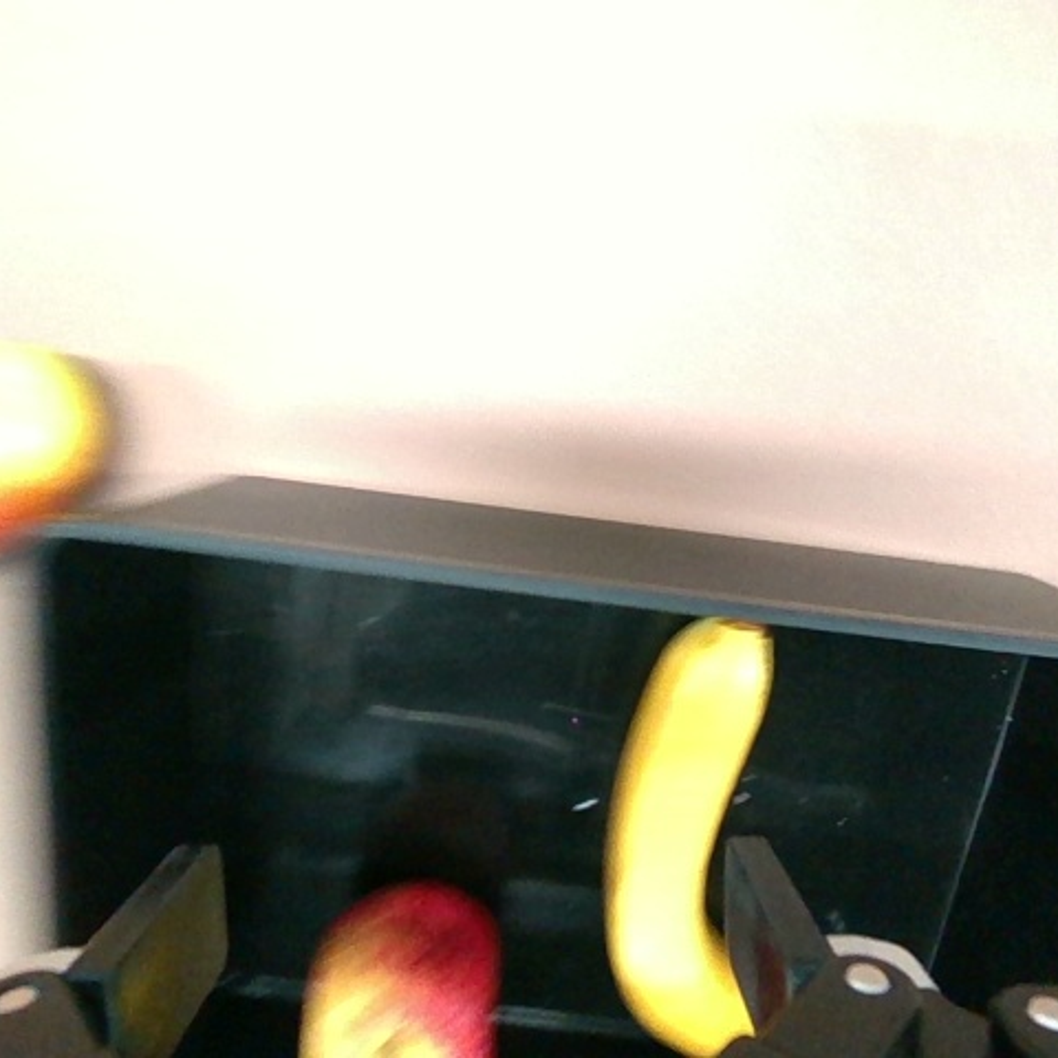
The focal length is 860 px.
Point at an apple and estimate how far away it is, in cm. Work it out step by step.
Location: (406, 968)
Edges: (311, 969), (499, 969)
Size in pixels = 499 - 311 = 188 px
True size ≈ 6.8 cm
Distance = focal length × true size / size in pixels = 860 × 6.8 / 188 = 31.1 cm
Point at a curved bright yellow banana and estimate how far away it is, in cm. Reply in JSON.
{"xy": [699, 710], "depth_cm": 28.9}
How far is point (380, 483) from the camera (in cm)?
30.4
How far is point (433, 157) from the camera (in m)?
0.273
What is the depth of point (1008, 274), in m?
0.279
